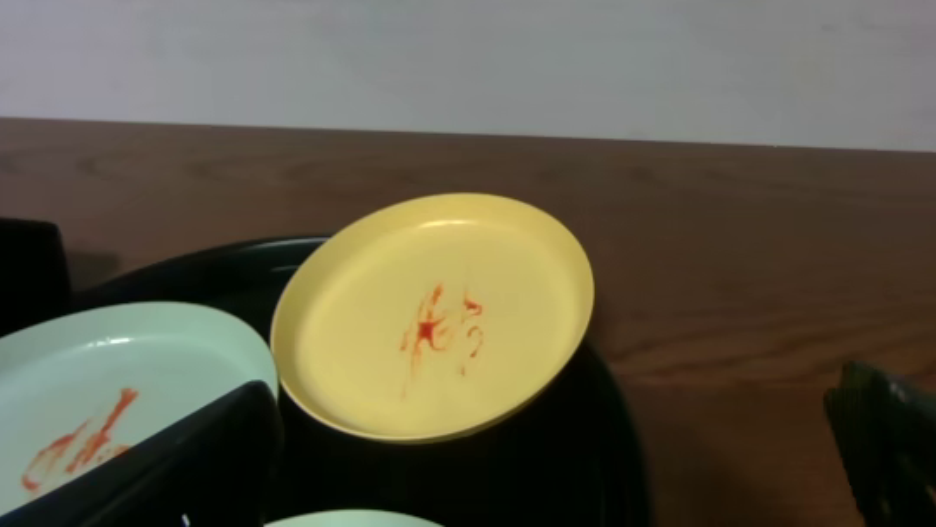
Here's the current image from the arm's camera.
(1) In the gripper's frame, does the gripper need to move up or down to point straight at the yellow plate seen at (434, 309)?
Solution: down
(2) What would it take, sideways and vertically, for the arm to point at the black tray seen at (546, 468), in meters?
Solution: right: 0.003, down: 0.147
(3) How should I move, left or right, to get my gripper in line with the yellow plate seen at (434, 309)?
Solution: left
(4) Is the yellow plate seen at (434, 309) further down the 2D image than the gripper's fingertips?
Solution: no
